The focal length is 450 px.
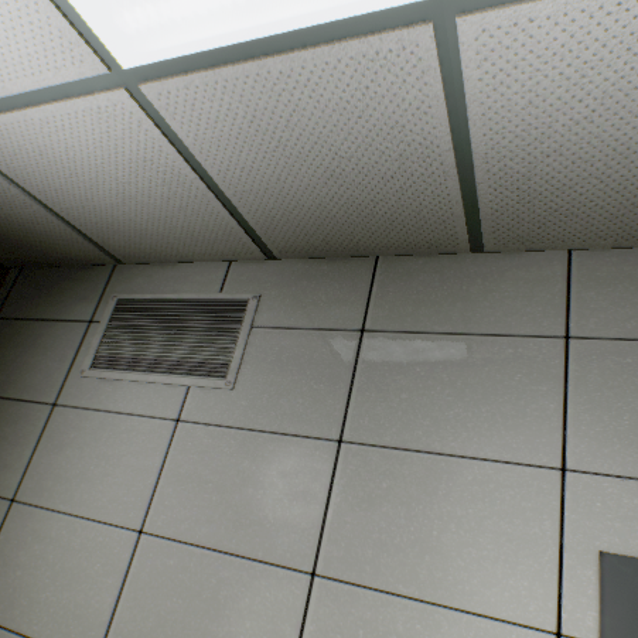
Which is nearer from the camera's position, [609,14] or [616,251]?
[609,14]

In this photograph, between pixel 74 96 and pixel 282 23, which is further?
pixel 74 96

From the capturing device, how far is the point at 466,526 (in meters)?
1.43

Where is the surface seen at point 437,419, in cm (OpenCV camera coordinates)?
(45, 38, 165)

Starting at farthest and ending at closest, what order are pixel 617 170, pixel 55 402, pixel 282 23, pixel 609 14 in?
pixel 55 402, pixel 617 170, pixel 282 23, pixel 609 14

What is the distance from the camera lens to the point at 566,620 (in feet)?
3.95

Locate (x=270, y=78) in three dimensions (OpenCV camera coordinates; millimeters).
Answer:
(-129, -693, 1415)

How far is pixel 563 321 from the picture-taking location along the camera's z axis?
1630mm

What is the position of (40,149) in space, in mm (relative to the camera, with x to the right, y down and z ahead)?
(-1090, -658, 1994)

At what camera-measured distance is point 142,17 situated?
136 centimetres

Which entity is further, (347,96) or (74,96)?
(74,96)

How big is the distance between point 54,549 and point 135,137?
70.0 inches

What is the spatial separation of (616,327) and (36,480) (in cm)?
267

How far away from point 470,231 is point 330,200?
0.57 m

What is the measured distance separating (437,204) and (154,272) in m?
1.68

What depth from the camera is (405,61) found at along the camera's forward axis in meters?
1.25

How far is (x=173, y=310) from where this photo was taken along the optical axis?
245 cm

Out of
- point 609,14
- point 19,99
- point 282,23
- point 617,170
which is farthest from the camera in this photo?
point 19,99

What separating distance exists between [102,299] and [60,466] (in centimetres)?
94

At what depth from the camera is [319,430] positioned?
5.97 feet

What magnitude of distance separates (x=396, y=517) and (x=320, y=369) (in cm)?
69

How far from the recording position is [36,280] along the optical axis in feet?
10.1

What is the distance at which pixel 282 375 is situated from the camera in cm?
201
